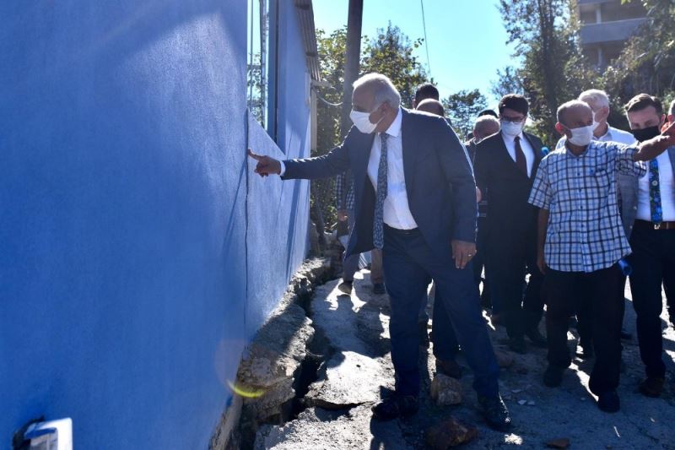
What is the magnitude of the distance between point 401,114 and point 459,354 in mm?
2036

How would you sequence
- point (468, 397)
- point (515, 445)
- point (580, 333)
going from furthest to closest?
point (580, 333), point (468, 397), point (515, 445)

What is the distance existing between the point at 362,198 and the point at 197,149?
1381 millimetres

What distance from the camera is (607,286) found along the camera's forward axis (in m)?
3.58

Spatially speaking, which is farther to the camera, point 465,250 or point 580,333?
point 580,333

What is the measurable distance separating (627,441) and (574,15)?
23.7 metres

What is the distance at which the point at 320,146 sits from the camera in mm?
13805

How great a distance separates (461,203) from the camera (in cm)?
335

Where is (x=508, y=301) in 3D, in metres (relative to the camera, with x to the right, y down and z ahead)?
(1.28, 0.58, 4.63)

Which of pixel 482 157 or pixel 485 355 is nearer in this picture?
pixel 485 355

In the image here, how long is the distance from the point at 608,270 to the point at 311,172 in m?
1.83

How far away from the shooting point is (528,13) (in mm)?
23281

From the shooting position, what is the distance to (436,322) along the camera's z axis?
4215mm

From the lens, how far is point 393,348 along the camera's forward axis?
3617 millimetres

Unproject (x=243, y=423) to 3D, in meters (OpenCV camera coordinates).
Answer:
(-0.50, 1.06, 3.30)

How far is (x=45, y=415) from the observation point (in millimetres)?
1159

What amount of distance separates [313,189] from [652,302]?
313 inches

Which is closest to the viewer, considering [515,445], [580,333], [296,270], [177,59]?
[177,59]

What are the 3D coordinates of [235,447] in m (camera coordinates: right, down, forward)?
(-0.51, 1.12, 3.10)

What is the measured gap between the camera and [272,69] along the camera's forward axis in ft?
19.1

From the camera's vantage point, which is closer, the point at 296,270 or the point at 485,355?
the point at 485,355

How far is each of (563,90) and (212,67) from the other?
22.1m

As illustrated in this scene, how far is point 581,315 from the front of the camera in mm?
4238
